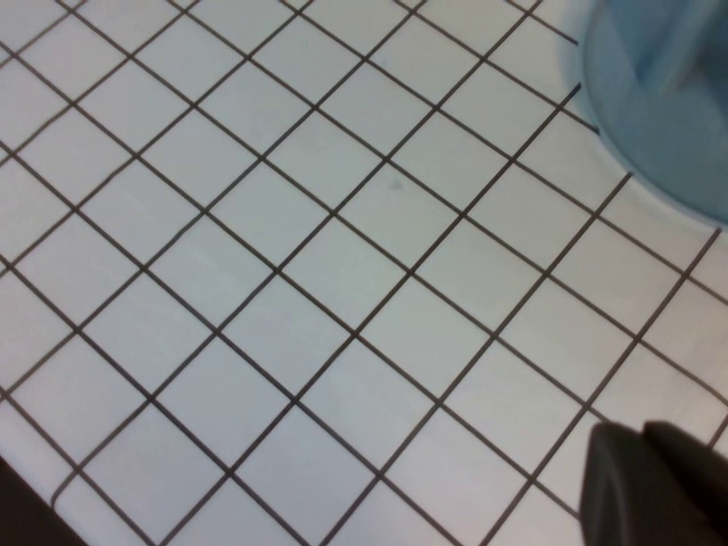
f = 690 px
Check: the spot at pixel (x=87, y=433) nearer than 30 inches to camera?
yes
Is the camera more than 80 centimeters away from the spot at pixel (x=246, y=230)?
no
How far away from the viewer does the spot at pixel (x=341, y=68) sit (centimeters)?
about 36.8 centimeters
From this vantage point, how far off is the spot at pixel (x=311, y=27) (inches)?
about 14.9 inches
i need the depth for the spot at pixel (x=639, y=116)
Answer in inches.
about 13.8 inches
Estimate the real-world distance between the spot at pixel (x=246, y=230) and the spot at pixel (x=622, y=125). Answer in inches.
about 7.7 inches
